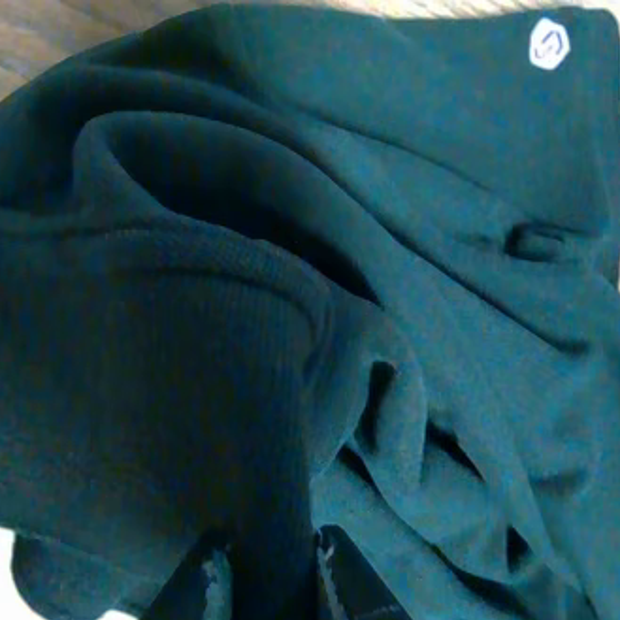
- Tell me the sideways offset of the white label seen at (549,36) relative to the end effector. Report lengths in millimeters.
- 117 mm to the right, approximately.
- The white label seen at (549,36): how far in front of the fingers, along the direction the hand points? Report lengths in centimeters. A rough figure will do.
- 22 cm or so.
